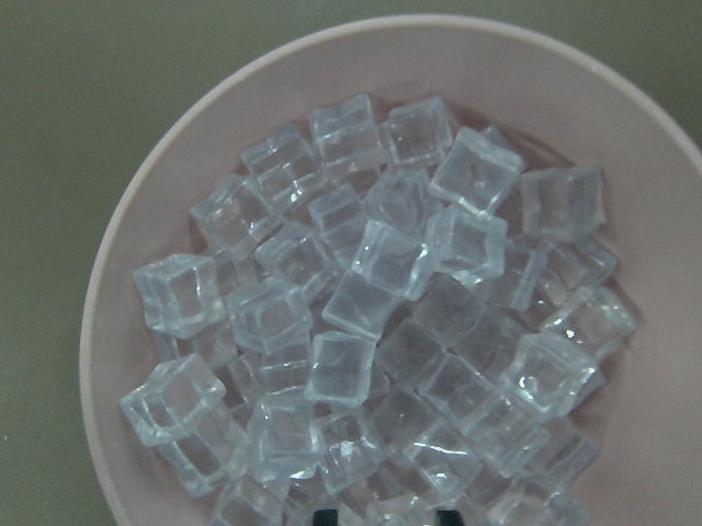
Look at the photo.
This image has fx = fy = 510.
**Question:** If I drew a straight line from the spot at pixel (633, 271) to the spot at pixel (637, 431), how long would it be (m)? No need to be exact.
**Answer:** ~0.07 m.

**Question:** Distance of the spot at pixel (633, 271) from the lens (m)? No need to be exact.
**Answer:** ~0.22 m.

**Question:** Please identify which of the spot at pixel (638, 495) and the spot at pixel (22, 335) is nearest the camera.
**Answer:** The spot at pixel (638, 495).

